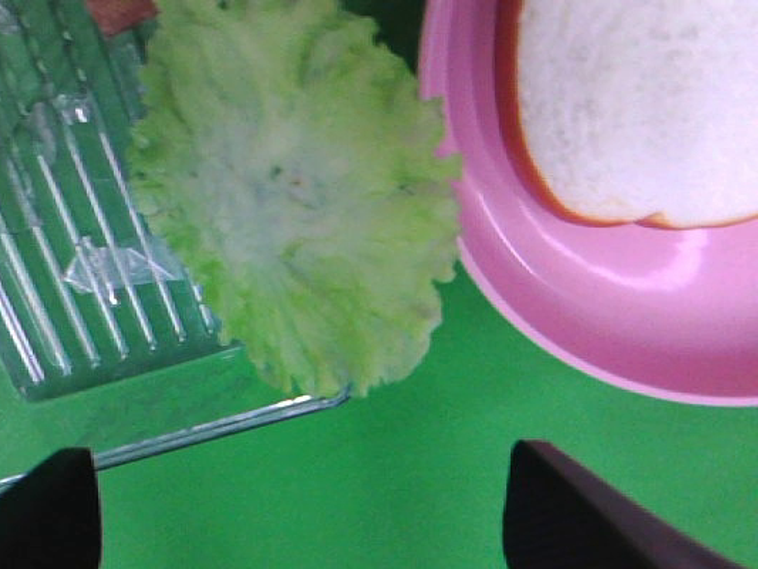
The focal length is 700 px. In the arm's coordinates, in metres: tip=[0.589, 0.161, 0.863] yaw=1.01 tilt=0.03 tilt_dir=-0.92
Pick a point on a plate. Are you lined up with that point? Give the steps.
Plate: at (642, 306)
Where the gripper would land: (298, 317)
Offset right in the picture ≈ 0.113 m
Offset up in the picture ≈ -0.008 m
Picture right, in the arm's axes = (cos(yaw), sin(yaw)) = (cos(1.01), sin(1.01)) = (0.532, 0.847)
Picture up, in the arm's axes = (-sin(yaw), cos(yaw)) = (-0.847, 0.532)
Move = offset right · picture right + offset up · picture up = 0.113 · (0.532, 0.847) + (-0.008) · (-0.847, 0.532) = (0.067, 0.091) m
Goal = tip + move = (0.589, 0.161) + (0.067, 0.091) = (0.656, 0.252) m
Distance to move = √(0.067² + 0.091²) = 0.113 m
Lined up (within 0.02 m)? 0.113 ≥ 0.02, so no
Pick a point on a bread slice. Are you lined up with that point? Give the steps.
Bread slice: at (626, 96)
Where the gripper would land: (298, 317)
Offset right in the picture ≈ 0.089 m
Offset up in the picture ≈ 0.058 m
Picture right, in the arm's axes = (cos(yaw), sin(yaw)) = (cos(1.01), sin(1.01)) = (0.532, 0.847)
Picture up, in the arm's axes = (-sin(yaw), cos(yaw)) = (-0.847, 0.532)
Move = offset right · picture right + offset up · picture up = 0.089 · (0.532, 0.847) + 0.058 · (-0.847, 0.532) = (-0.002, 0.106) m
Goal = tip + move = (0.589, 0.161) + (-0.002, 0.106) = (0.587, 0.267) m
Distance to move = √((-0.002)² + 0.106²) = 0.106 m
Lined up (within 0.02 m)? 0.106 ≥ 0.02, so no
